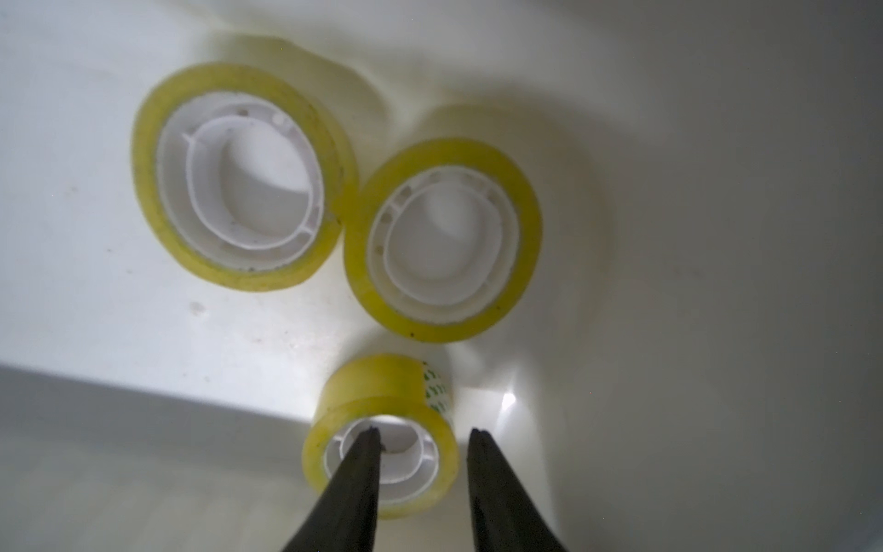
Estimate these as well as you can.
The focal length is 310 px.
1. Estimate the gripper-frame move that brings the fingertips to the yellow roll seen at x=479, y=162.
1.0cm right, 7.7cm up, 0.8cm forward.
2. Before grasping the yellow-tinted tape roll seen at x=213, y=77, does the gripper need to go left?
Yes.
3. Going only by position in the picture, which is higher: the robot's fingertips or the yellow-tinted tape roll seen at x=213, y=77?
The yellow-tinted tape roll seen at x=213, y=77.
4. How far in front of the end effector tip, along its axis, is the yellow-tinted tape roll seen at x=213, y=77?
About 0.7cm.
